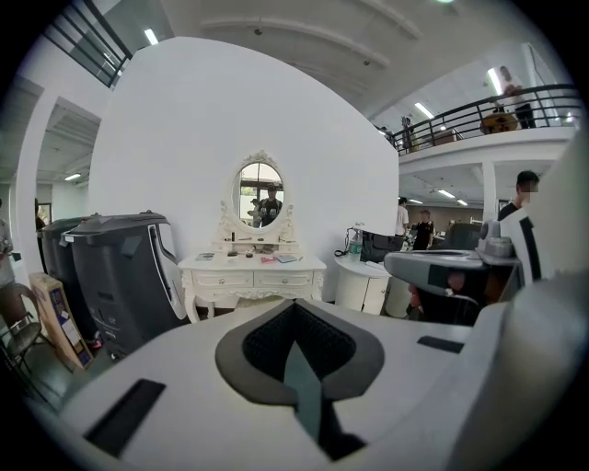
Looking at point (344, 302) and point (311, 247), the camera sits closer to point (344, 302).
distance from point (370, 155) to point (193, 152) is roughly 1.792 m
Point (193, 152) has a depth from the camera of 0.949 m.
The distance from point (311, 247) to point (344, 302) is 0.572 m.
